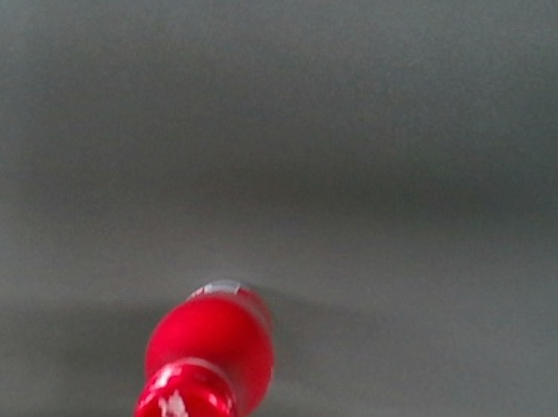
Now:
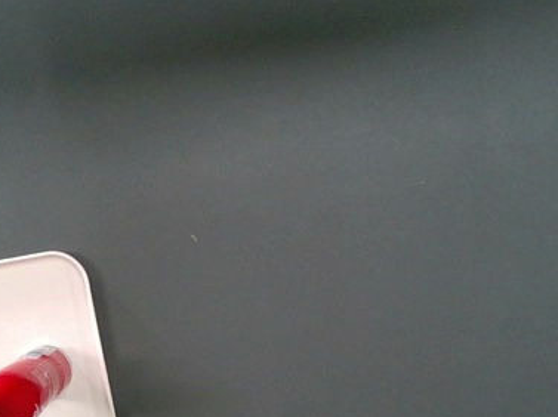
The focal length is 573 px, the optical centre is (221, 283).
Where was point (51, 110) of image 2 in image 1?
[16, 244]
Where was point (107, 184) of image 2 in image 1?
[82, 377]
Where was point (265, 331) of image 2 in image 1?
out of view
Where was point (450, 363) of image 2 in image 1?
out of view
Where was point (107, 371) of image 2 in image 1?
out of view
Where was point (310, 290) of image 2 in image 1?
out of view
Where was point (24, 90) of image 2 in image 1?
out of view
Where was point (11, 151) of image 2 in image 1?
out of view
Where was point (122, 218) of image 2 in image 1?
out of view
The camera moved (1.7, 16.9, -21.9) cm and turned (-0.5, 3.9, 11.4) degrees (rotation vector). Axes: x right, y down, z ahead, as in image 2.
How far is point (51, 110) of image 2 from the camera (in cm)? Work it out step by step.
Same point in image 1: (16, 244)
Lens distortion: small
With the camera's turn undone = (16, 244) rotated by (0.5, -3.9, -11.4) degrees = (-33, 284)
Shift in y = 284 - 110 = 174 px
Pixels from centre = 284 - 283 = 1 px
Depth = (focal length · move down - pixels from centre · move ahead) / shift = (573 · 16.9 - 1 · (-21.9)) / 174 = (9683.7 - (-21.9)) / 174 = 9705.6 / 174 = 55.8 cm
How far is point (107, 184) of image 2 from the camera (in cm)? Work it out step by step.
Same point in image 1: (82, 377)
Lens distortion: small
With the camera's turn undone = (82, 377) rotated by (0.5, -3.9, -11.4) degrees = (62, 403)
Shift in y = 403 - 184 = 219 px
Pixels from centre = 403 - 283 = 120 px
Depth = (focal length · move down - pixels from centre · move ahead) / shift = (573 · 16.9 - 120 · (-21.9)) / 219 = (9683.7 - (-2628)) / 219 = 12311.7 / 219 = 56.2 cm
